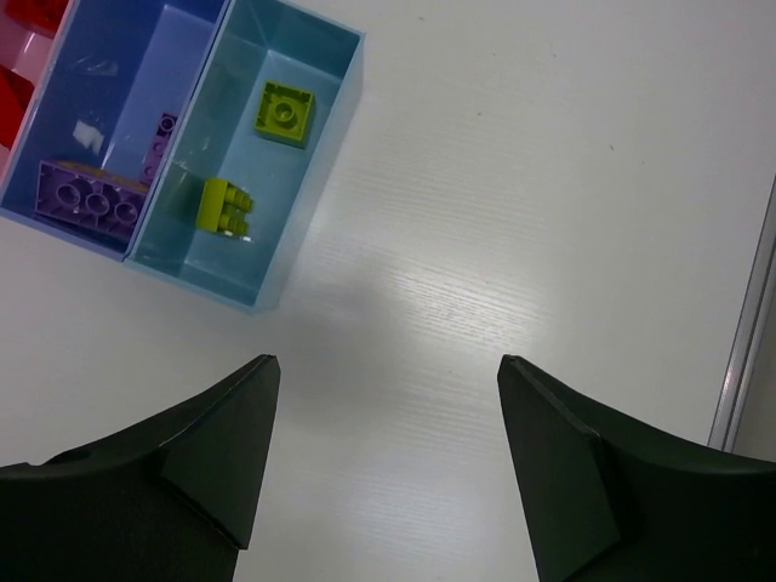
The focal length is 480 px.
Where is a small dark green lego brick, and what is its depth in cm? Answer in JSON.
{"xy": [286, 108], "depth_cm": 31.2}
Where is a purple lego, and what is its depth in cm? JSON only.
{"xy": [92, 199], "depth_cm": 27.9}
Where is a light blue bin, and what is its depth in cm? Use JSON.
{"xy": [268, 41], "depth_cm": 31.2}
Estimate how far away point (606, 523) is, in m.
0.077
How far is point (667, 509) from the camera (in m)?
0.060
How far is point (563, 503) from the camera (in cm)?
9.6
